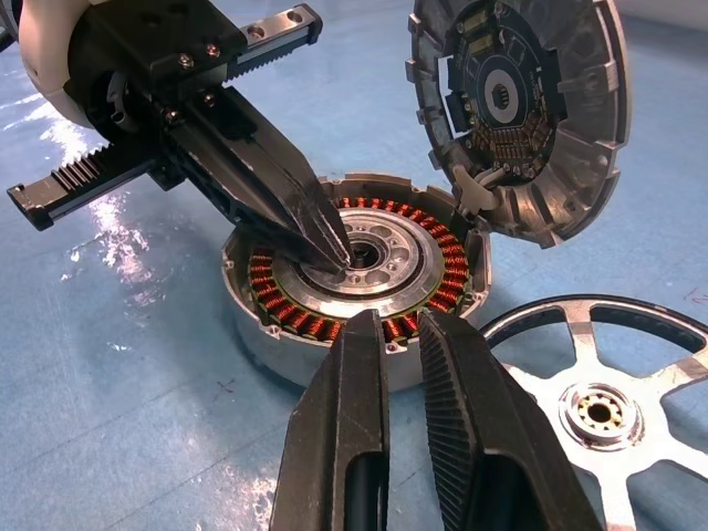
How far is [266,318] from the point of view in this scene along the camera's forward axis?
5.59 inches

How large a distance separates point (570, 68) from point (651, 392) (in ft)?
0.292

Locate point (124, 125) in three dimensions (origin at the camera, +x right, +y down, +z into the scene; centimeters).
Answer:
(-8.0, -5.0, 15.4)

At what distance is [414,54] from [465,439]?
13.8 cm

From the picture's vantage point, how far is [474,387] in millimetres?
71

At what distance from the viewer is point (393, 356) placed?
118 mm

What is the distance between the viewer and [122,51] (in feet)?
0.414

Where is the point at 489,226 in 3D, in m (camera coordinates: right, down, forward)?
(0.051, -0.015, 0.157)

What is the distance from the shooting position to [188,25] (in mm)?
134

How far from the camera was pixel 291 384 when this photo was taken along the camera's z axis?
0.158 metres

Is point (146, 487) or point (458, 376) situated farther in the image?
point (146, 487)

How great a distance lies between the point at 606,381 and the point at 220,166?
13.5cm

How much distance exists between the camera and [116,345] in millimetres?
170

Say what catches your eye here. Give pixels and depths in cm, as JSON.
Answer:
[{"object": "spoked rotor", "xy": [603, 410], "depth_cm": 12.0}]

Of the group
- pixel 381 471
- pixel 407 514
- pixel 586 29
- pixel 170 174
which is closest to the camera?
pixel 381 471

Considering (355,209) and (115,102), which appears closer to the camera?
(115,102)

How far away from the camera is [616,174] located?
10.1 centimetres

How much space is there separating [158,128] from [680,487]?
0.199 metres
